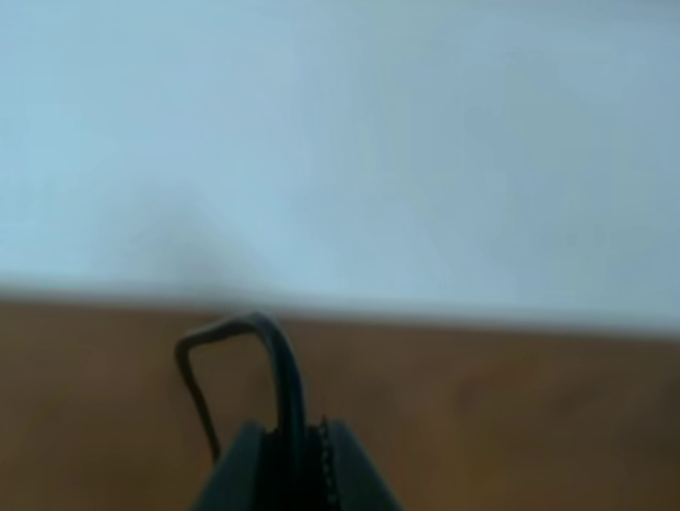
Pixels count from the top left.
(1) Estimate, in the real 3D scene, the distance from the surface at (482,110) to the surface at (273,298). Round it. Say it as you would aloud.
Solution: twenty-nine centimetres
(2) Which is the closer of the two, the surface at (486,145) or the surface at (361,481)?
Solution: the surface at (361,481)
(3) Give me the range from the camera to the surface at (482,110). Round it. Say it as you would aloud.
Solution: forty-five centimetres
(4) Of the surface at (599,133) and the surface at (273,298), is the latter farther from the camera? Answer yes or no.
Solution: yes
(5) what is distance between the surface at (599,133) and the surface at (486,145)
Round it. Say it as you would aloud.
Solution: nine centimetres
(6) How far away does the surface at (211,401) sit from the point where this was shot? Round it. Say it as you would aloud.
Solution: forty-nine centimetres
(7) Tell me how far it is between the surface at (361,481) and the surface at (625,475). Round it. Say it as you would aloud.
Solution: fifty-four centimetres
